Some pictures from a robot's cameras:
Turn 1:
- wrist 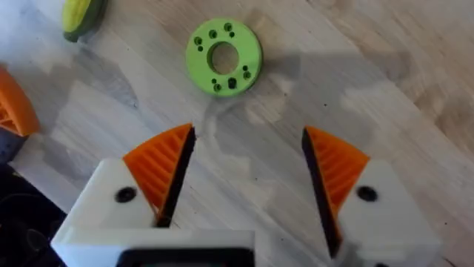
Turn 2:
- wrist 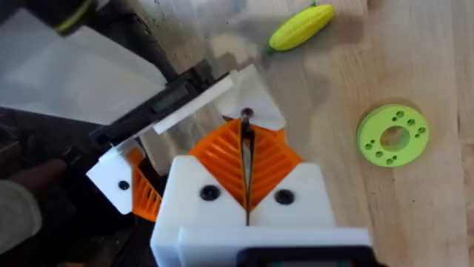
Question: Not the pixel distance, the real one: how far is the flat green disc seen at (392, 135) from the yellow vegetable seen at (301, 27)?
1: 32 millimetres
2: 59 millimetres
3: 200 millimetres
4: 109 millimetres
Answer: 3: 200 millimetres

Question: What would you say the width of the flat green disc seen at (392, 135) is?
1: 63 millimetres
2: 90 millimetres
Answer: 2: 90 millimetres

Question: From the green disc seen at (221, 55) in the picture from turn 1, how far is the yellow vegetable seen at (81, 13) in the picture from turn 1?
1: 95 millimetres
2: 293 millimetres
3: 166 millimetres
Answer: 3: 166 millimetres

